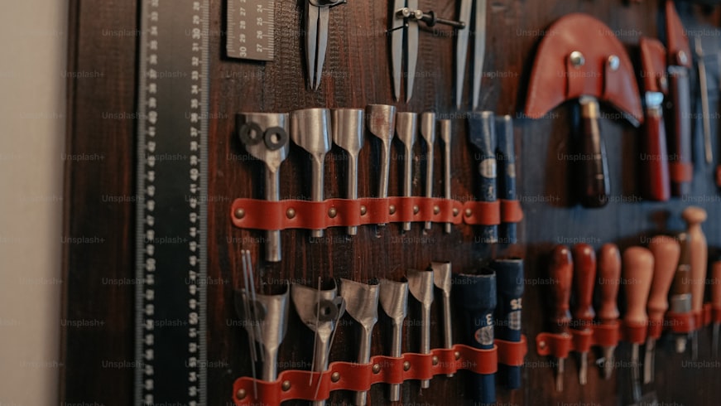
camera-to-tool with red handle @ <679, 102> distance - 36.0 inches.
line length the leather tool holder @ <369, 212> to the tool with red handle @ <679, 102> - 12.5 inches.
depth of the leather tool holder @ <369, 212> - 29.3 inches.
